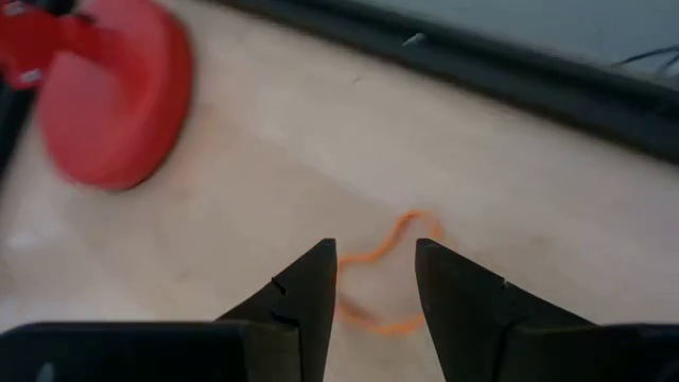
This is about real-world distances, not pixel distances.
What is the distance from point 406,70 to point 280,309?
13.6 cm

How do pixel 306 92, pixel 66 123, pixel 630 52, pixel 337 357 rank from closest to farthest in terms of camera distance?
pixel 630 52, pixel 337 357, pixel 306 92, pixel 66 123

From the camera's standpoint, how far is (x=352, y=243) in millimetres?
167

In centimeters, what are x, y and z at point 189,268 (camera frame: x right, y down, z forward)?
(-9.5, 4.7, 21.3)

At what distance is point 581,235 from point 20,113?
445mm

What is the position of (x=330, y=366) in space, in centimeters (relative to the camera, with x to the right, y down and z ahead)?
(-0.5, 8.4, 16.6)

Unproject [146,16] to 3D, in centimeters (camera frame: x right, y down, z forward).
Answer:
(-12.5, -11.3, 21.8)

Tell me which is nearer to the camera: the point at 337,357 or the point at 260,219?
the point at 337,357

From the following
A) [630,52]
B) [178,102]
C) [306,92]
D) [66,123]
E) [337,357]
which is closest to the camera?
[630,52]

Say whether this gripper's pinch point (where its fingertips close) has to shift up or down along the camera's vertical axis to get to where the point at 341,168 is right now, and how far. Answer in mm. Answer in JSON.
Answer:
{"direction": "up", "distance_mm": 31}

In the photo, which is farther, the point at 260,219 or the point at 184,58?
the point at 184,58

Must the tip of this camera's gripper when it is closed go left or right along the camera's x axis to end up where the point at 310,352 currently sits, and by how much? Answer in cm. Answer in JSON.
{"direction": "left", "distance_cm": 1.7}

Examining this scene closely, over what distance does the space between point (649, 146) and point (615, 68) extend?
0.096ft

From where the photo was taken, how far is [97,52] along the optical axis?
229 mm

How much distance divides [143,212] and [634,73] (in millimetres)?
271

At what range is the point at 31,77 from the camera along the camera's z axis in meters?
0.203

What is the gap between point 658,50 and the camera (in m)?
0.115

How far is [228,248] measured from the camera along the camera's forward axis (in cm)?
20.1

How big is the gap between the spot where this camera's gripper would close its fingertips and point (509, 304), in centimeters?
5.0

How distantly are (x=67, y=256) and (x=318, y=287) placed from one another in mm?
295

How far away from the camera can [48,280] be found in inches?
11.09

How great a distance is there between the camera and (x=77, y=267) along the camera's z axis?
266 mm

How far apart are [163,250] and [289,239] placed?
0.099 metres

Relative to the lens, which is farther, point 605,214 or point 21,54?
point 21,54

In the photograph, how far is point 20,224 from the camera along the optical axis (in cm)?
31.1

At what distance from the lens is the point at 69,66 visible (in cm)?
25.0

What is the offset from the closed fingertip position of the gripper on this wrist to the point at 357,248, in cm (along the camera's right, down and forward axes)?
(-0.3, 0.8, 5.7)
